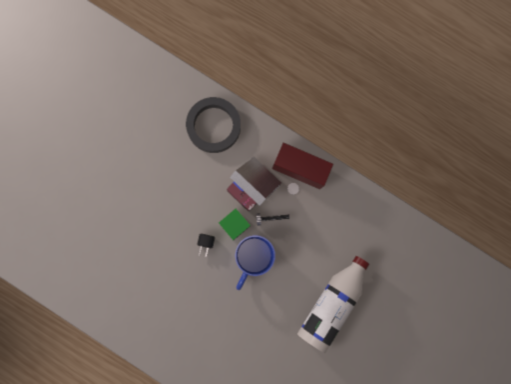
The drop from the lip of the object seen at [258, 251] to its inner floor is 6 centimetres.
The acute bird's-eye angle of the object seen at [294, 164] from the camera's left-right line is 23°.
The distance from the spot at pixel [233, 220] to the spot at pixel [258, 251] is 9 centimetres.
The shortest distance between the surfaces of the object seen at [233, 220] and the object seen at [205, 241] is 2 centimetres.
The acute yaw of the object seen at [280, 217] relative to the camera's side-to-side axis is 5°.
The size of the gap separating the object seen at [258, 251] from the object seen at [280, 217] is 2 centimetres.
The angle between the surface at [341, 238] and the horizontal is 0°.
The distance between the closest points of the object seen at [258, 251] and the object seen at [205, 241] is 5 centimetres.
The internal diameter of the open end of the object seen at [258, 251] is 7 centimetres.
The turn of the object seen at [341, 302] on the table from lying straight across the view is 57°.
